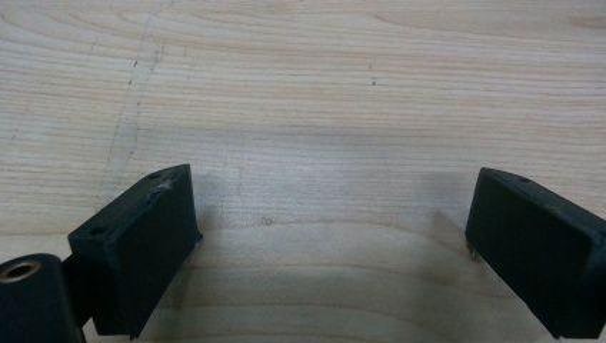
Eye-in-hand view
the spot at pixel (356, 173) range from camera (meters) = 0.105
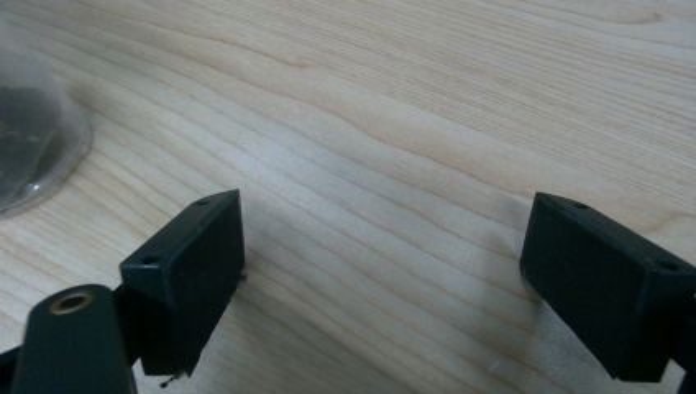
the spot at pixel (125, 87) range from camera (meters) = 0.133
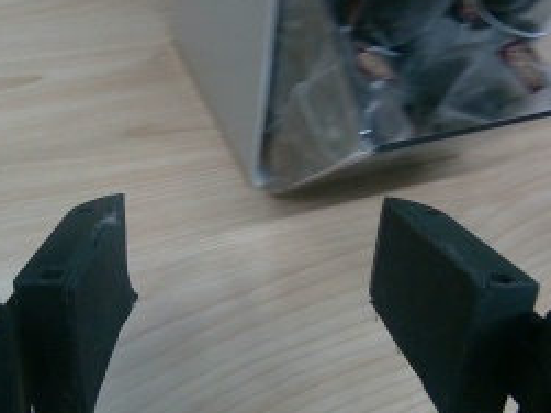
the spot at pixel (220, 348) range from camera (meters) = 0.183
